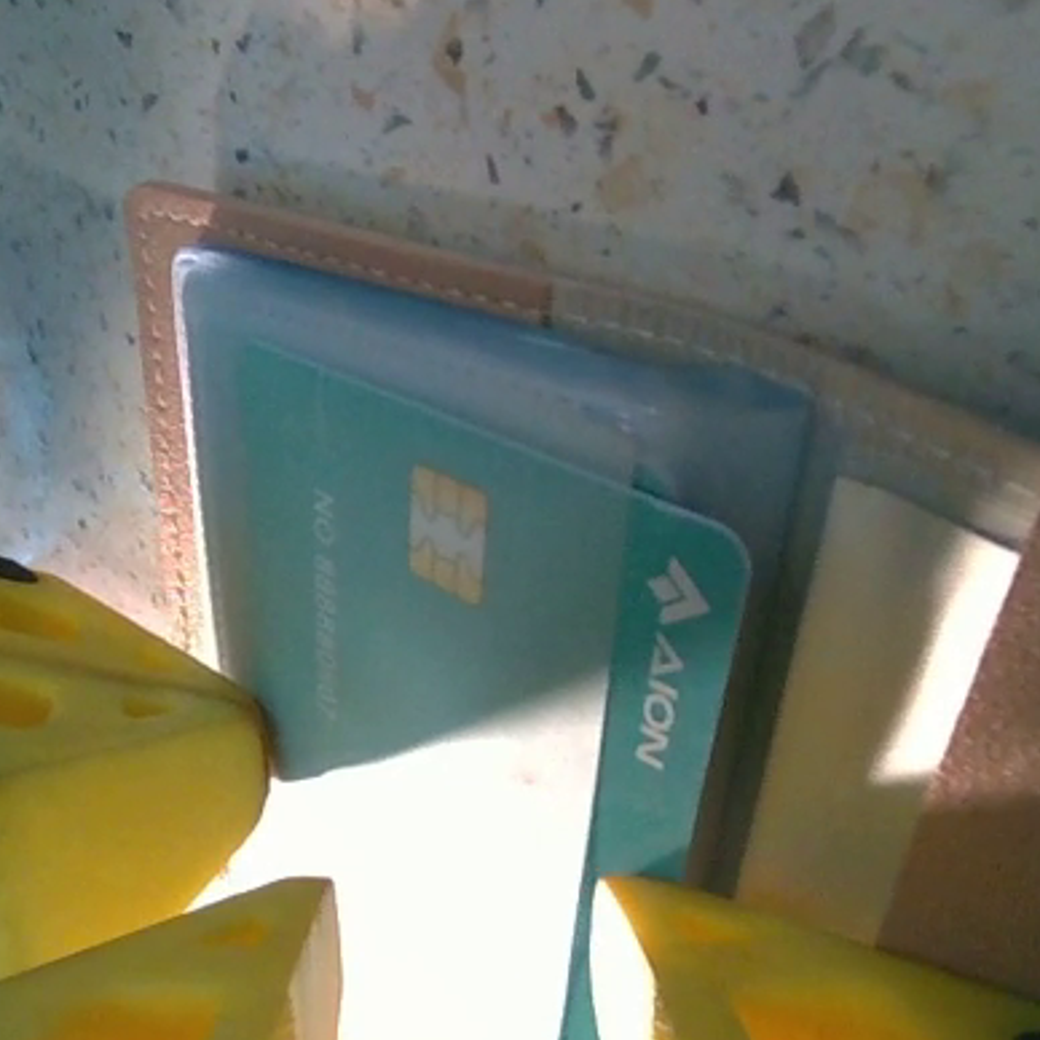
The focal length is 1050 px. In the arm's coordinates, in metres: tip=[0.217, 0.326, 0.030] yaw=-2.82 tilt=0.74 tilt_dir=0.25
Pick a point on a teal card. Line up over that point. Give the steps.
Teal card: pixel (489, 633)
Where the gripper would land: (521, 886)
Gap right in the image ≈ -0.004 m
Gap up in the image ≈ 0.026 m
Image right, in the arm's axes = (cos(yaw), sin(yaw)) = (cos(-2.82), sin(-2.82)) = (-0.949, -0.316)
Image up, in the arm's axes = (-sin(yaw), cos(yaw)) = (0.316, -0.949)
Move = gap right × image right + gap up × image up = -0.004 × (-0.949, -0.316) + 0.026 × (0.316, -0.949) = (0.012, -0.023) m
Target = tip + move = (0.217, 0.326) + (0.012, -0.023) = (0.229, 0.303) m
Length of the move = √(0.012² + (-0.023)²) = 0.026 m
Lined up before the move (within 0.02 m)? 0.026 ≥ 0.02, so no
